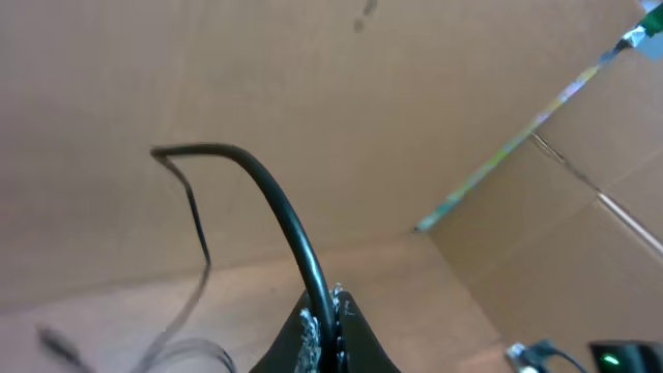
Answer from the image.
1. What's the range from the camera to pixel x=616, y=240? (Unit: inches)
Its depth is about 29.7 inches.
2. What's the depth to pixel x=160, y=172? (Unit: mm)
431 millimeters.
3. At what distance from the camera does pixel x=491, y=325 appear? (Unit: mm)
Roughly 968 millimeters from the viewpoint.
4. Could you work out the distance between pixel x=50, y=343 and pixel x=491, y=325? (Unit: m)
Approximately 1.009 meters.
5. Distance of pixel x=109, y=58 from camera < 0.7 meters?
Yes
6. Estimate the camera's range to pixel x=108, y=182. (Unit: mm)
Approximately 405 millimeters.
